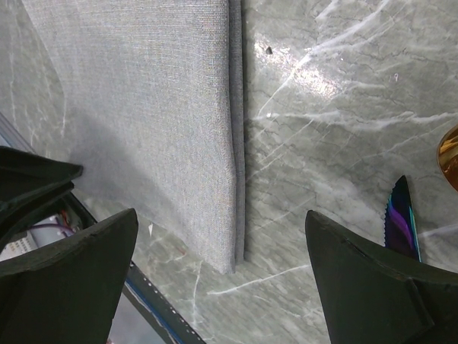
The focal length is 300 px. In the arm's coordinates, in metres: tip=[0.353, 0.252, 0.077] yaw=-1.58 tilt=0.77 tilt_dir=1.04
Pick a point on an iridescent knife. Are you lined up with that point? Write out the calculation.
Iridescent knife: pixel (401, 235)
Going straight down, the gripper lands at: (284, 173)
Gap right in the image: about 0.071 m
Gap up in the image: about -0.009 m
Image right, in the arm's axes = (cos(yaw), sin(yaw)) = (cos(-1.58), sin(-1.58)) = (-0.009, -1.000)
Image up, in the arm's axes = (-sin(yaw), cos(yaw)) = (1.000, -0.009)
Move = gap right * image right + gap up * image up = 0.071 * (-0.009, -1.000) + (-0.009) * (1.000, -0.009) = (-0.010, -0.071) m
Goal = tip + move = (0.353, 0.252) + (-0.010, -0.071) = (0.343, 0.181) m
Length of the move = sqrt((-0.010)^2 + (-0.071)^2) = 0.072 m
Lined up (within 0.02 m)? 0.072 >= 0.02, so no
